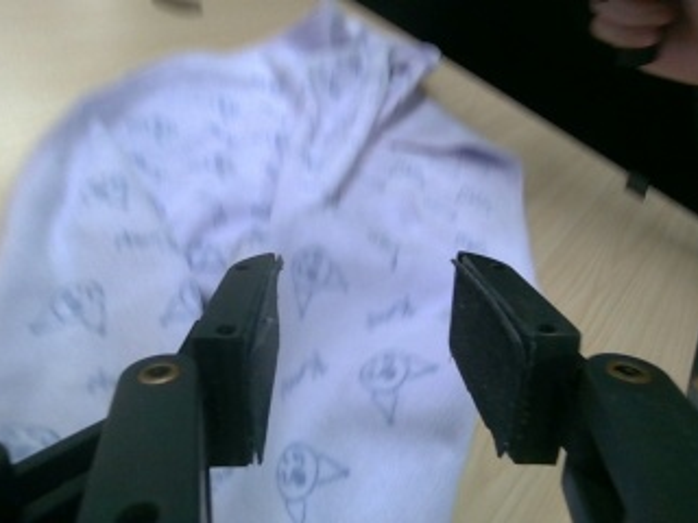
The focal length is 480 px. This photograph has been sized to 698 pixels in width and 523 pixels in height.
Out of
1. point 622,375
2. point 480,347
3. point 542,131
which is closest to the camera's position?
point 622,375

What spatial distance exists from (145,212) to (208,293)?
0.06 m

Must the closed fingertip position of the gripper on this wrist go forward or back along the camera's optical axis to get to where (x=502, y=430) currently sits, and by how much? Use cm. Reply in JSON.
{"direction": "back", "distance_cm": 3.3}

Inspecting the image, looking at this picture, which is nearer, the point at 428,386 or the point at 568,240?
the point at 428,386

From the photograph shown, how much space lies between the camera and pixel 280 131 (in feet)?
1.12

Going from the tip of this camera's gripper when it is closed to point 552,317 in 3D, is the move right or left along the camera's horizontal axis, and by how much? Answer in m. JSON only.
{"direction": "right", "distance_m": 0.030}

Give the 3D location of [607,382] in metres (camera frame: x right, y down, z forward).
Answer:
(0.036, 0.017, 0.067)

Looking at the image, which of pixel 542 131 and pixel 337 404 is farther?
pixel 542 131

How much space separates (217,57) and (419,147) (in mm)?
184

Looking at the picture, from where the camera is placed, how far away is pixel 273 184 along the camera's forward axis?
0.30 meters

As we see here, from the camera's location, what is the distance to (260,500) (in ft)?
0.56

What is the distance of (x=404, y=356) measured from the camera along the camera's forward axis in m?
0.24

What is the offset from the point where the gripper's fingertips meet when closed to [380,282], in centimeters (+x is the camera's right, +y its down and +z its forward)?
(1.5, 0.4, 15.6)

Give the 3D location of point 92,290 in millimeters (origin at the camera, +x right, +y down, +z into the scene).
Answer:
(-114, 13, 204)

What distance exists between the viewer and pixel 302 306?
0.24 m

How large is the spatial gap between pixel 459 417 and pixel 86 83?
0.31 metres

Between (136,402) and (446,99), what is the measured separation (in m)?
0.48

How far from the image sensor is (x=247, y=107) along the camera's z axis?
0.35 meters

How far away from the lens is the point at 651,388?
2.60 inches

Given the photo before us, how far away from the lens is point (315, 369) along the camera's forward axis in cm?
21.7

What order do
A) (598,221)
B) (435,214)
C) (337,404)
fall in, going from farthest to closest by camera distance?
1. (598,221)
2. (435,214)
3. (337,404)

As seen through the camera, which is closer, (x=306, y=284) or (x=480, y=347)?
(x=480, y=347)

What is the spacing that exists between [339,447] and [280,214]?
0.14 metres

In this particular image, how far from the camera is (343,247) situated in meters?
0.28

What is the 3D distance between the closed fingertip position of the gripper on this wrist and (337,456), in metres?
0.11

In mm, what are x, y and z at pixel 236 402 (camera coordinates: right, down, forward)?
(-18, 22, 73)

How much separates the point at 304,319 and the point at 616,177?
406 mm
